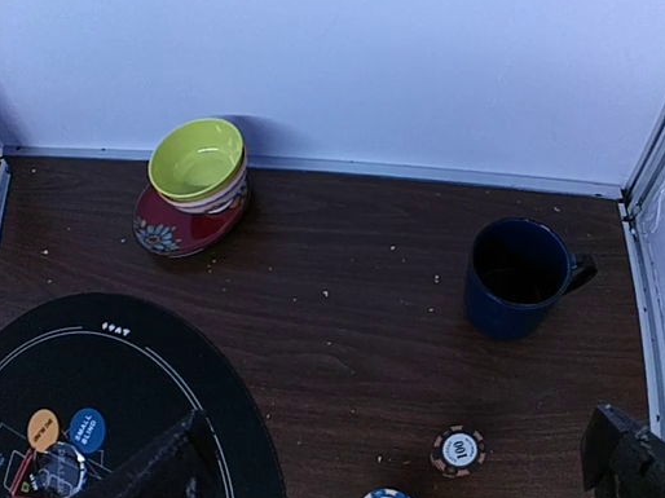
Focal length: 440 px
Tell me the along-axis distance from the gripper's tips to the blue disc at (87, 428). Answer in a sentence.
Along the tool axis, the blue disc at (87, 428) sits beyond the tool tip by 0.147 metres.

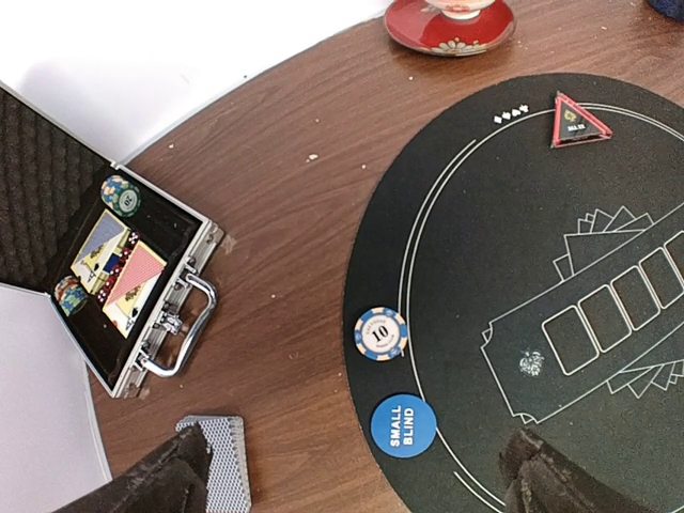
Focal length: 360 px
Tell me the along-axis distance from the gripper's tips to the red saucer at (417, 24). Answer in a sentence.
Along the tool axis, the red saucer at (417, 24) sits beyond the tool tip by 0.389 metres.

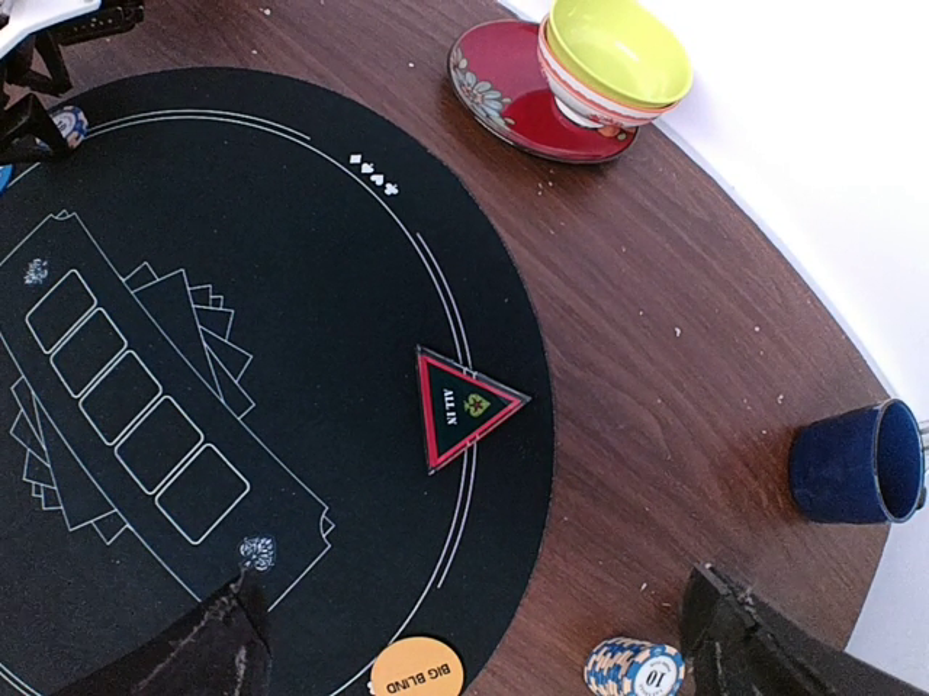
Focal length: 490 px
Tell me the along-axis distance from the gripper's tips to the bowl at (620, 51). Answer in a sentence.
Along the tool axis, the bowl at (620, 51) sits beyond the tool tip by 0.323 metres.

